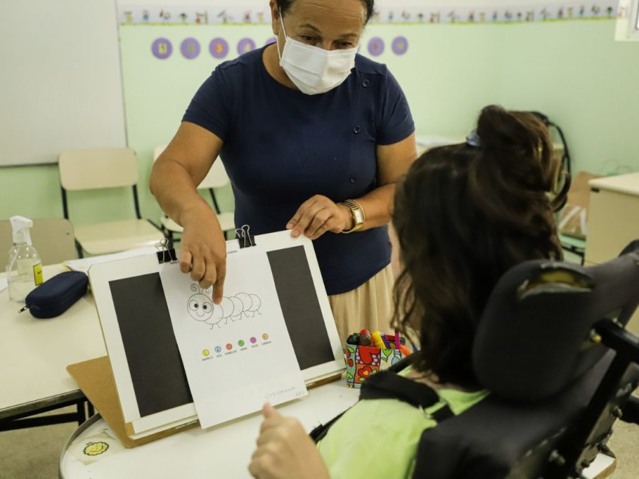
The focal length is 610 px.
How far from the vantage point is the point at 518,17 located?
4.04 m

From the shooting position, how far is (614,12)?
3.45m

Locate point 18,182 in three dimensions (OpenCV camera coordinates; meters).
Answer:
(-1.62, -0.31, 3.25)

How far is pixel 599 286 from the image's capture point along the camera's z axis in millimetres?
603

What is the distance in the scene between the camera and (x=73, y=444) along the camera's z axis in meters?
1.01

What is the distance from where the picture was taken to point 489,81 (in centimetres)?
428

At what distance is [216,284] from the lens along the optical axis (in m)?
1.10

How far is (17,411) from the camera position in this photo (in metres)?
1.14

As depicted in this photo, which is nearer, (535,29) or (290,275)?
(290,275)

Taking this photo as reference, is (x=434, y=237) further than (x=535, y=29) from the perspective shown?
No

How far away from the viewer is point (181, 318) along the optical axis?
3.55 feet

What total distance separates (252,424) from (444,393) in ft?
1.45

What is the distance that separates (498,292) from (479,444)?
167mm

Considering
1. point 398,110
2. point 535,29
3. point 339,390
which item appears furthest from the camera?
point 535,29

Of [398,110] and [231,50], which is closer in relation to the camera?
[398,110]

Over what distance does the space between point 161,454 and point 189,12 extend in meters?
2.92

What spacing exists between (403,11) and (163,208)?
10.2ft

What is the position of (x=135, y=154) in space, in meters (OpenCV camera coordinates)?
(-1.04, -0.48, 3.42)

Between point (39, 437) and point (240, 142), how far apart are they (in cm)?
161

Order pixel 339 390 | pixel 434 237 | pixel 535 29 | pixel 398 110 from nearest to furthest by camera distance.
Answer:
pixel 434 237, pixel 339 390, pixel 398 110, pixel 535 29

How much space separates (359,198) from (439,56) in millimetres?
2992

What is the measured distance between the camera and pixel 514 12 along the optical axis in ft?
13.3

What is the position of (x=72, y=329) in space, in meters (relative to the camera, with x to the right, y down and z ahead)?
(-0.59, 0.21, 1.45)
